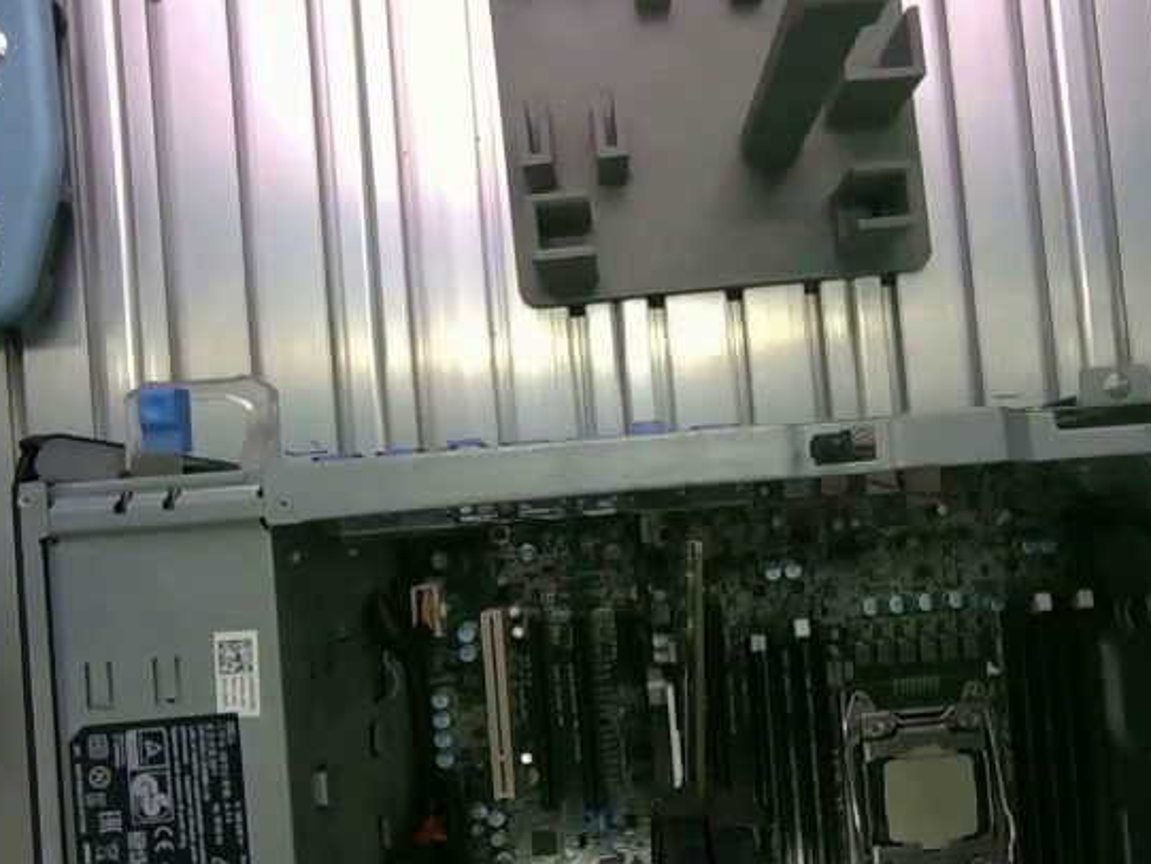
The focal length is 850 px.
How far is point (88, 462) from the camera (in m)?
0.266
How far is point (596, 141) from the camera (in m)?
0.393
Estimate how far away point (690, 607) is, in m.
0.398
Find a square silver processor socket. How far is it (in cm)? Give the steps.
Location: (920, 790)
Edge pixels: (930, 748), (930, 848)
Apparent size = 848 - 748 = 100 px
True size ≈ 4.7 cm
Depth = focal length · true size / apparent size = 850 · 4.7 / 100 = 40.0 cm
